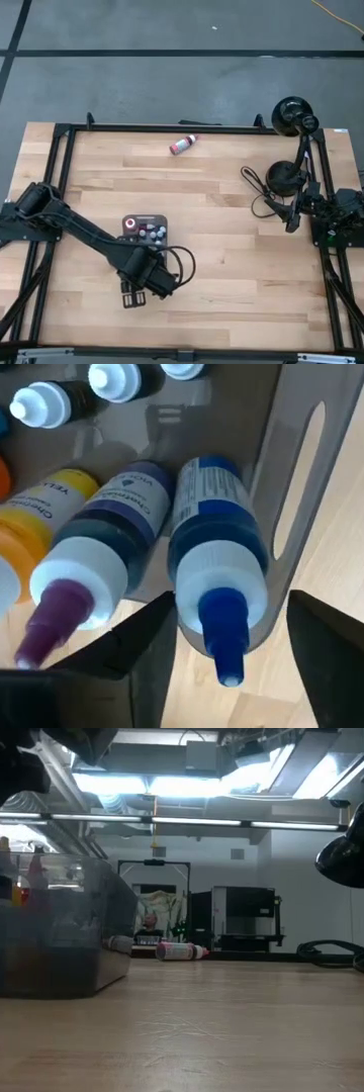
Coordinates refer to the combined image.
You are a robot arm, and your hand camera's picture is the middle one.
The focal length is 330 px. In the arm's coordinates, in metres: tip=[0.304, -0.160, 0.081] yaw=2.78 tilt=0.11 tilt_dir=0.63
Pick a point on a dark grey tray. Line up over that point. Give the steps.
Dark grey tray: at (271, 425)
Spot straight below the gripper: (223, 606)
Offset right in the image ≈ 0.024 m
Offset up in the image ≈ 0.050 m
Image right, in the arm's axes = (cos(yaw), sin(yaw)) = (cos(2.78), sin(2.78)) = (-0.935, 0.354)
Image up, in the arm's axes = (-sin(yaw), cos(yaw)) = (-0.354, -0.935)
Move = offset right · image right + offset up · image up = 0.024 · (-0.935, 0.354) + 0.050 · (-0.354, -0.935) = (-0.040, -0.038) m
Target = tip + move = (0.304, -0.160) + (-0.040, -0.038) = (0.264, -0.198) m
Length of the move = √((-0.040)² + (-0.038)²) = 0.055 m
Lined up before the move (within 0.02 m)? 0.055 ≥ 0.02, so no
